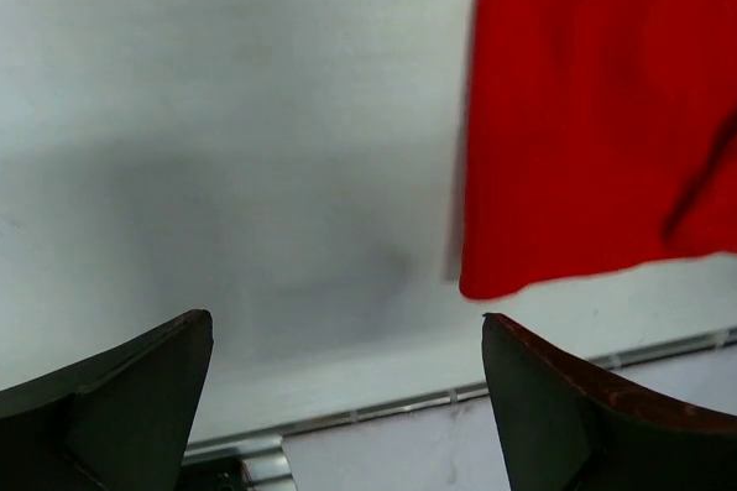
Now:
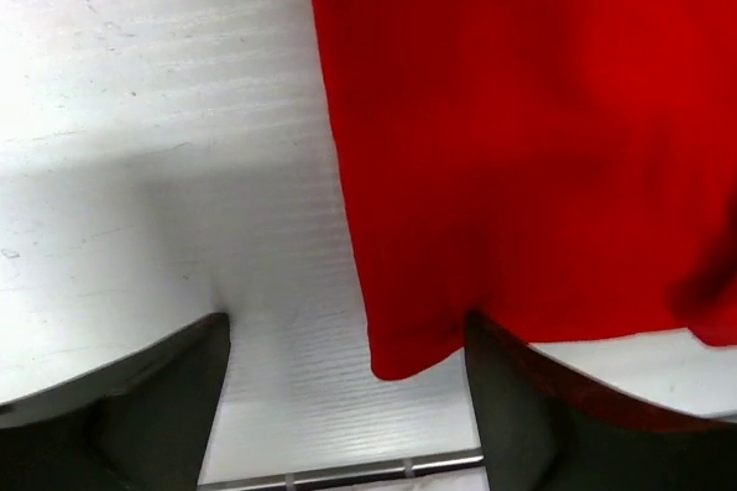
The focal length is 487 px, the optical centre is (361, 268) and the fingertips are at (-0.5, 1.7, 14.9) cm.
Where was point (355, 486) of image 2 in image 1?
[411, 413]
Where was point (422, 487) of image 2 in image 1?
[465, 413]
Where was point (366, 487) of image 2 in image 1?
[420, 415]
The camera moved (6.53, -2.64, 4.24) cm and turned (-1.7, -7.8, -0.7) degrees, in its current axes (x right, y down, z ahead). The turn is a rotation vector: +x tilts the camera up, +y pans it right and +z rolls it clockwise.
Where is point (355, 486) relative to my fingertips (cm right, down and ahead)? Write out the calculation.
Same point in image 1: (411, 413)
Lens distortion: small
Corrected for the turn = (411, 413) rotated by (1.7, 7.8, 0.7) degrees = (477, 402)
Shift in x = 477 - 355 = 122 px
Pixels from centre = 477 - 361 = 116 px
Depth = (focal length * move right - pixels from centre * move ahead) / shift = (487 * 6.53 - 116 * 4.24) / 122 = (3180.11 - 491.84) / 122 = 2688.27 / 122 = 22.0 cm
Right of the camera = (x - centre x) * depth / focal length = (355 - 361) * 22.0 / 487 = -0.3 cm
Down from the camera = (y - centre y) * depth / focal length = (486 - 268) * 22.0 / 487 = 9.8 cm
From the fingertips = (right, down, depth) - fingertips = (-0.3, 9.8, 22.0) - (-0.5, 1.7, 14.9) = (0.2, 8.1, 7.1) cm
Between the fingers? no
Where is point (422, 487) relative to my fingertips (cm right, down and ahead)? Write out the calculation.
Same point in image 1: (465, 413)
Lens distortion: small
Corrected for the turn = (465, 413) rotated by (1.7, 7.8, 0.7) degrees = (534, 404)
Shift in x = 534 - 422 = 112 px
Pixels from centre = 534 - 361 = 173 px
Depth = (focal length * move right - pixels from centre * move ahead) / shift = (487 * 6.53 - 173 * 4.24) / 112 = (3180.11 - 733.52) / 112 = 2446.59 / 112 = 21.8 cm
Right of the camera ~ 2.8 cm
Down from the camera ~ 10.0 cm
From the fingertips = (right, down, depth) - fingertips = (2.8, 10.0, 21.8) - (-0.5, 1.7, 14.9) = (3.3, 8.3, 6.9) cm
Between the fingers? no
